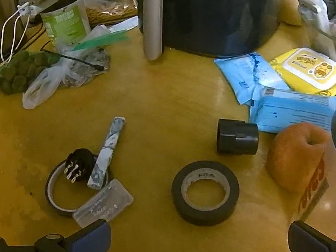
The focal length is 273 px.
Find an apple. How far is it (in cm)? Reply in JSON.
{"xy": [295, 155], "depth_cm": 26.7}
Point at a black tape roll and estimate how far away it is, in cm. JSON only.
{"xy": [205, 194], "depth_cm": 30.7}
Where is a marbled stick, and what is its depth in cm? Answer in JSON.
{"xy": [107, 155], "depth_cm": 31.6}
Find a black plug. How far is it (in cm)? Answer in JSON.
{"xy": [79, 165], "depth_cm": 30.4}
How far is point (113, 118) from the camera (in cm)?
36.2
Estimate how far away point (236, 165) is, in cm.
32.8
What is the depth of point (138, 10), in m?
0.457
